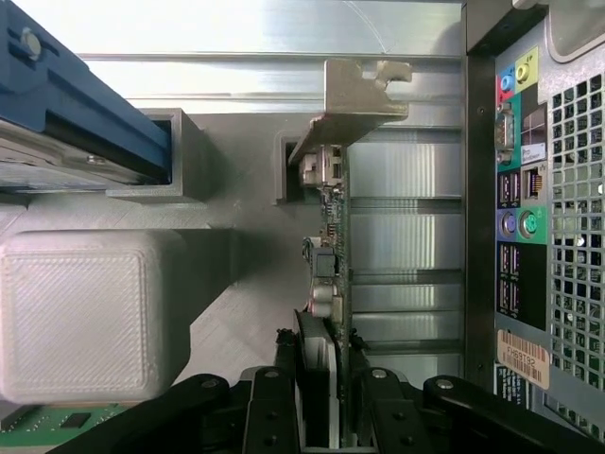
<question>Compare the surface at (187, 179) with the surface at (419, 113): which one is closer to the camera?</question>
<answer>the surface at (187, 179)</answer>
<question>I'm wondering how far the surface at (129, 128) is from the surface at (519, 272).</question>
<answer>approx. 17.6 centimeters</answer>
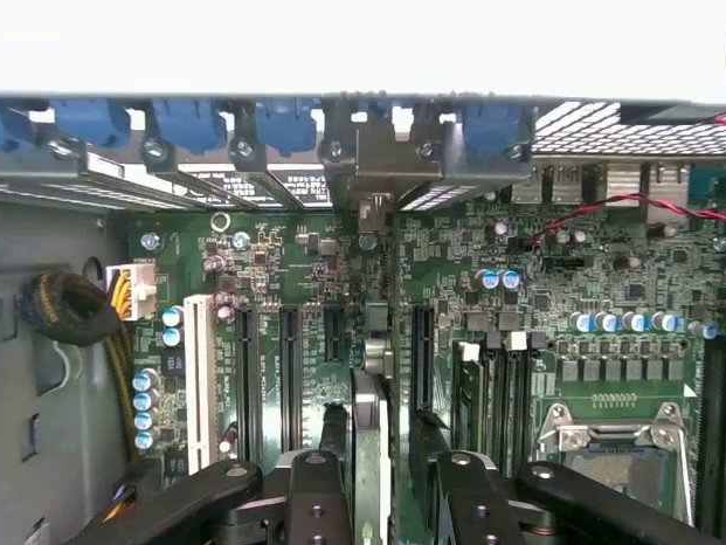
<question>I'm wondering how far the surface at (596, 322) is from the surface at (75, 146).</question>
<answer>approx. 21.7 centimeters</answer>
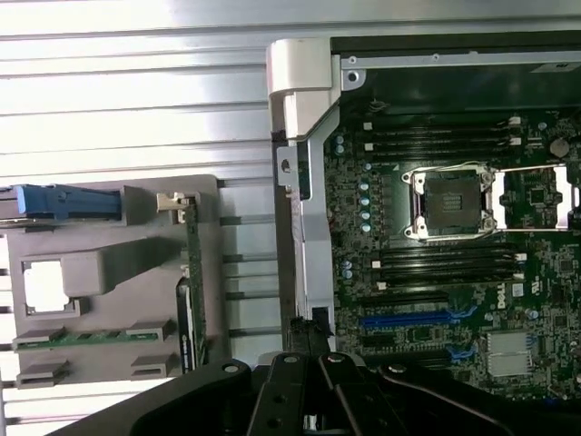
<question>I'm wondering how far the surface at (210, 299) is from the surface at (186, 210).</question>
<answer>approx. 12.0 centimeters</answer>
